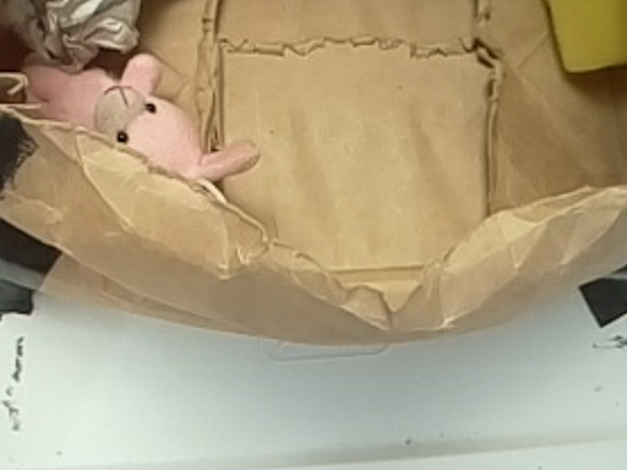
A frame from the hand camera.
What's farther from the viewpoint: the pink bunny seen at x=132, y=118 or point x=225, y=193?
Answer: point x=225, y=193
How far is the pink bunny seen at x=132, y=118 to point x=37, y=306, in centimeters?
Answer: 8.6 cm
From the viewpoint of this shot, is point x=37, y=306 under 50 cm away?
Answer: yes
